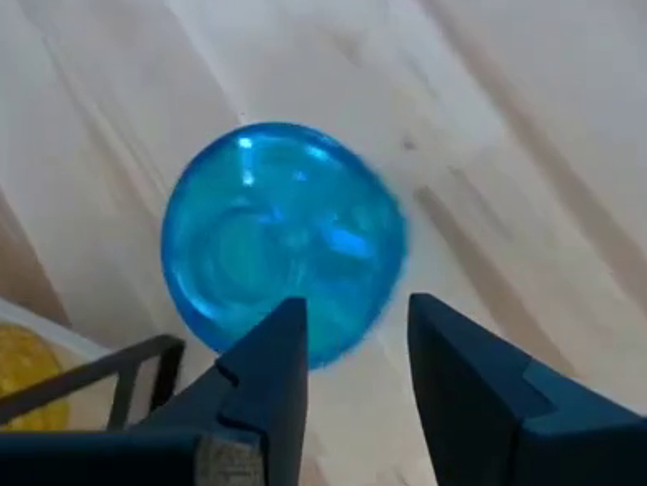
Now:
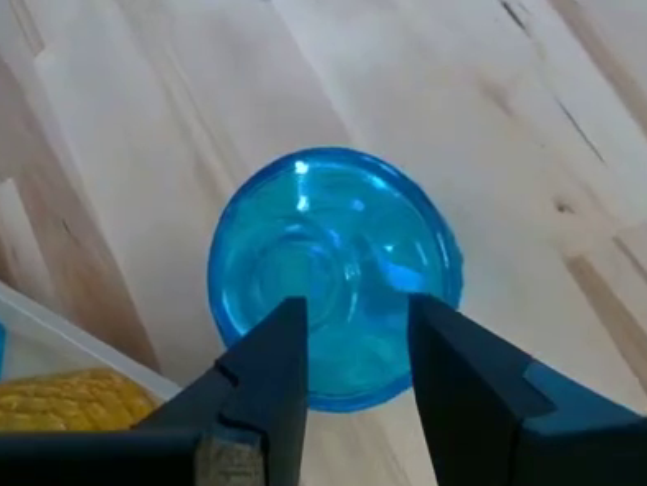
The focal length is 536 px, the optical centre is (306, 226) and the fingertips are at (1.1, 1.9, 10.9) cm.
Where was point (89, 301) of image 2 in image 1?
out of view
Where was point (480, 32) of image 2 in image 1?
out of view
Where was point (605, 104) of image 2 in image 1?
[437, 48]
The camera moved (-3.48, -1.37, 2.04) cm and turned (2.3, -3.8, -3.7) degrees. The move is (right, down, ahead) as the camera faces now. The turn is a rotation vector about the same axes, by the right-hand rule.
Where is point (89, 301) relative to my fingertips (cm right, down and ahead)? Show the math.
Match in image 1: out of view, so can't triangulate
Estimated depth ~ 27.5 cm
Right of the camera = (x - centre x) * depth / focal length = (89 - 306) * 27.5 / 536 = -11.1 cm
Down from the camera = (y - centre y) * depth / focal length = (301 - 226) * 27.5 / 536 = 3.8 cm
From the fingertips = (right, down, depth) - fingertips = (-11.1, 3.8, 27.5) - (1.1, 1.9, 10.9) = (-12.2, 1.9, 16.6) cm
Between the fingers? no
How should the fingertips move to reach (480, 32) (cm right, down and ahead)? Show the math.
Match in image 1: out of view, so can't triangulate
Estimated depth ~ 20.1 cm
Right of the camera = (x - centre x) * depth / focal length = (480 - 306) * 20.1 / 536 = 6.5 cm
Down from the camera = (y - centre y) * depth / focal length = (32 - 226) * 20.1 / 536 = -7.3 cm
From the fingertips = (right, down, depth) - fingertips = (6.5, -7.3, 20.1) - (1.1, 1.9, 10.9) = (5.4, -9.2, 9.2) cm
Between the fingers? no
